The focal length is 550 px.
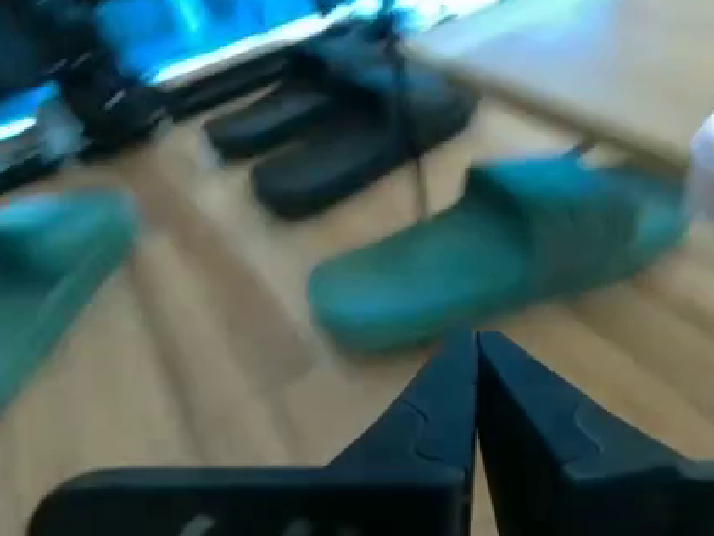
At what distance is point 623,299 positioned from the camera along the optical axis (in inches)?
12.72

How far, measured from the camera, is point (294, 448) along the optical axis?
30.4 centimetres

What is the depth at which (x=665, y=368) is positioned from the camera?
0.280m

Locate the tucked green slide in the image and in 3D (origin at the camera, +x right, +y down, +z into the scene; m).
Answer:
(506, 251), at (0.094, -0.010, 0.337)

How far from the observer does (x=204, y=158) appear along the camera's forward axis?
0.595m

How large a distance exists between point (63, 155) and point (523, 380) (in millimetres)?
687

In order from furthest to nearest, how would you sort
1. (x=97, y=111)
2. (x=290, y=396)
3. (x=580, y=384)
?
(x=97, y=111)
(x=290, y=396)
(x=580, y=384)

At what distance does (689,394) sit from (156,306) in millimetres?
354

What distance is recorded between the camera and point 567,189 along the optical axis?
1.016 ft

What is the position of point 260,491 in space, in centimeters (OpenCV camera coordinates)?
(-0.6, 1.4, 3.6)

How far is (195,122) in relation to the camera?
0.670m

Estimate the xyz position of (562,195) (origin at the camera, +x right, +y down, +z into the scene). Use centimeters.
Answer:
(11.9, -4.2, 30.6)

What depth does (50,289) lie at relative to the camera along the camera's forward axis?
43.6 centimetres

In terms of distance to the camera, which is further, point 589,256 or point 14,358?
point 14,358

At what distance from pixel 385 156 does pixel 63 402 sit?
0.969ft

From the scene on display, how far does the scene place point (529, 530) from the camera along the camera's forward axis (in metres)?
0.067

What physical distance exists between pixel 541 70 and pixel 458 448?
0.760ft

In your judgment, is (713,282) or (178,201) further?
(178,201)
